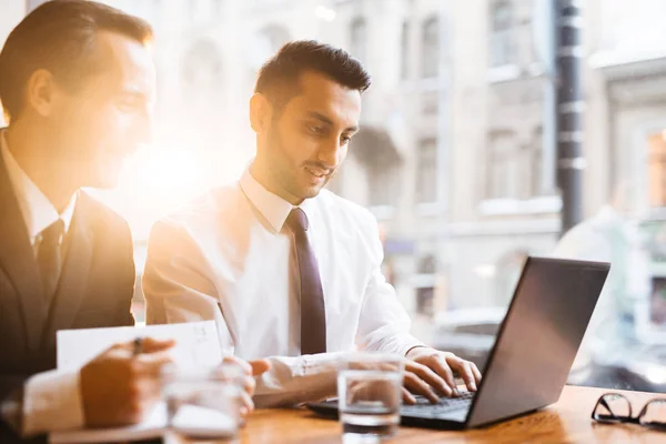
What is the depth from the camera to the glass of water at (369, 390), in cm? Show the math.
Opposite edges: (375, 353), (375, 438)
Real span across the line of sight: about 10.7 cm
Apparent span = 438 - 353 = 85 px
Focal length: about 730 px
Depth = focal length * real span / apparent span = 730 * 10.7 / 85 = 91.9 cm
